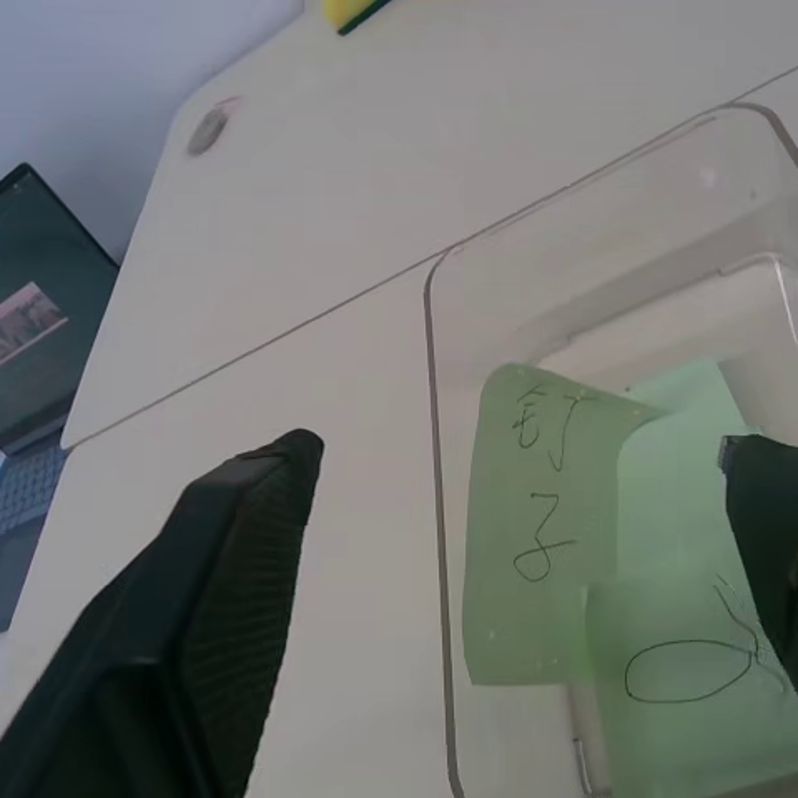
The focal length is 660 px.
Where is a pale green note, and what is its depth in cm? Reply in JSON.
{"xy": [546, 527], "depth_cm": 18.3}
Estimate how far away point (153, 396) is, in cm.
40.6
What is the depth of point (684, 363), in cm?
21.1
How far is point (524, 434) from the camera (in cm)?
18.1
